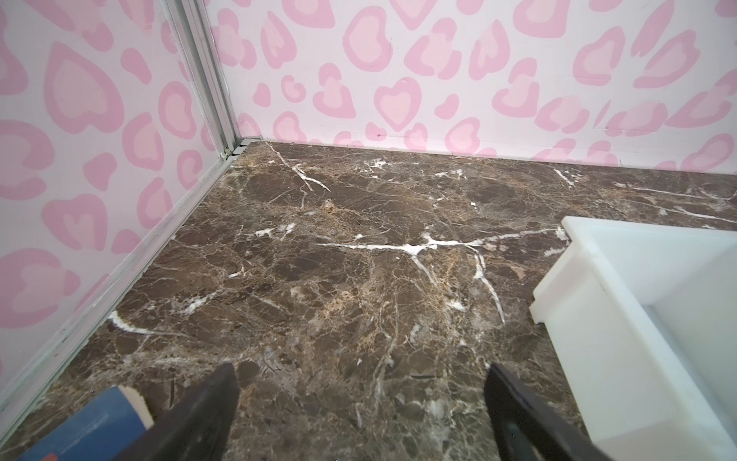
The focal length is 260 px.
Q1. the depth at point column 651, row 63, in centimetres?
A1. Roughly 34.5 cm.

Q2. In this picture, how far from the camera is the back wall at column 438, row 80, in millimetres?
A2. Somewhere near 384 mm.

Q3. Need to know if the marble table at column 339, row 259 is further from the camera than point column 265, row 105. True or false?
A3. false

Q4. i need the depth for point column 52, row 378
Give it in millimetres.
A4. Approximately 182 mm.

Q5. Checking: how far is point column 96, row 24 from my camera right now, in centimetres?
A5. Approximately 26.0 cm.

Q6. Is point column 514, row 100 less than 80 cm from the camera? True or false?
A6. true

